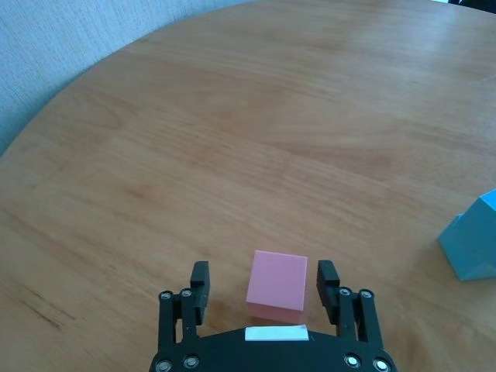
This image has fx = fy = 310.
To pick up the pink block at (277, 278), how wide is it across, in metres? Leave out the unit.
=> 0.029
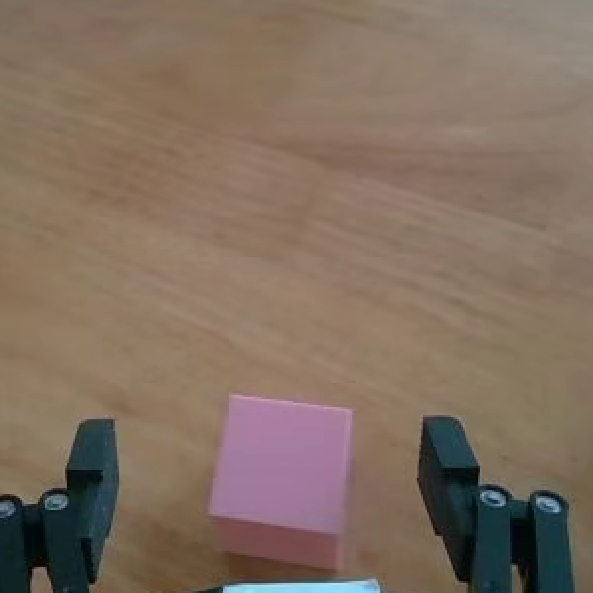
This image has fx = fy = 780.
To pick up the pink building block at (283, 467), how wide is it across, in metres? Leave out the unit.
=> 0.030
